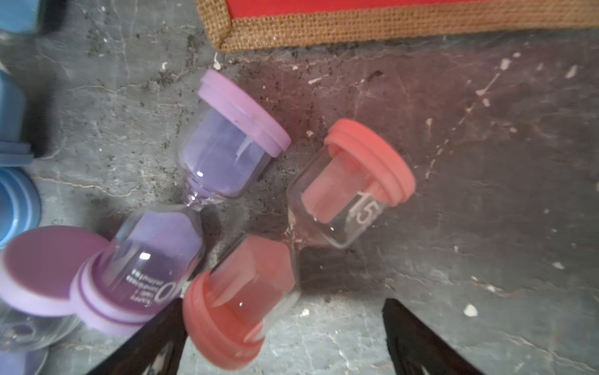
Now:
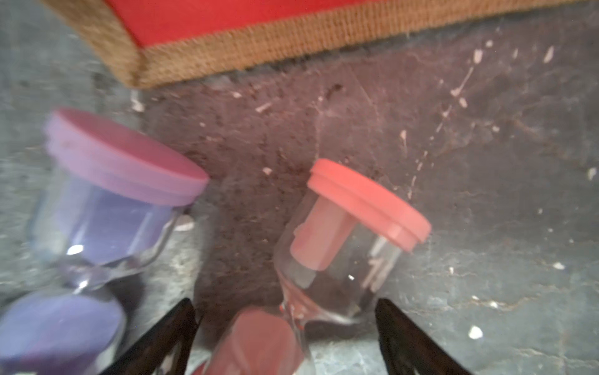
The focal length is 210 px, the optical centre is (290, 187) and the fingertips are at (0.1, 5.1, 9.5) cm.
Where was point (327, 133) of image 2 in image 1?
[363, 110]
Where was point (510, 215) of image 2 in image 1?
[517, 210]
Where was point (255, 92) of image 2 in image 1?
[310, 67]
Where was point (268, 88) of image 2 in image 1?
[320, 65]
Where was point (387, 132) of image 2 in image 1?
[415, 117]
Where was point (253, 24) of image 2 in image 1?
[320, 11]
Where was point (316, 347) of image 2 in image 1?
[326, 291]
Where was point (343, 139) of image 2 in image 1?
[376, 117]
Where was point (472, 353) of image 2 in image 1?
[465, 329]
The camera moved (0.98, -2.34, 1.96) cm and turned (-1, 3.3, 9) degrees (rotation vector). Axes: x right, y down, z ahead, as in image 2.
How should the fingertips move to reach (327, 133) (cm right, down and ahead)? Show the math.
In image 1: (363, 110)
Lens distortion: small
With the camera's turn undone = (363, 110) rotated by (1, -3.3, -9) degrees = (337, 98)
Parallax in y = 98 - 133 = -35 px
Pixels from centre = 98 - 187 = -89 px
Depth = (focal length · move down - pixels from centre · move ahead) / parallax = (210 · (-2.34) - (-89) · 1.96) / (-35) = (-491.4 - (-174.44)) / (-35) = -316.96 / (-35) = 9.1 cm
Right of the camera = (x - centre x) · depth / focal length = (327 - 290) · 9.1 / 210 = 1.6 cm
Down from the camera = (y - centre y) · depth / focal length = (133 - 187) · 9.1 / 210 = -2.3 cm
From the fingertips = (right, down, depth) - fingertips = (1.6, -2.3, 9.1) - (0.1, 5.1, 9.5) = (1.5, -7.4, -0.4) cm
If I closed now, would that point be between the fingertips? no
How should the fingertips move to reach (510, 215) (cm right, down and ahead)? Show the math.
In image 1: (517, 210)
Lens distortion: small
With the camera's turn undone = (517, 210) rotated by (1, -3.3, -9) degrees = (493, 172)
Parallax in y = 172 - 215 = -43 px
Pixels from centre = 172 - 187 = -15 px
Depth = (focal length · move down - pixels from centre · move ahead) / parallax = (210 · (-2.34) - (-15) · 1.96) / (-43) = (-491.4 - (-29.4)) / (-43) = -462 / (-43) = 10.7 cm
Right of the camera ≈ 11.3 cm
Down from the camera ≈ 1.3 cm
From the fingertips = (right, down, depth) - fingertips = (11.3, 1.3, 10.7) - (0.1, 5.1, 9.5) = (11.2, -3.8, 1.2) cm
If I closed now, would that point be between the fingertips? no
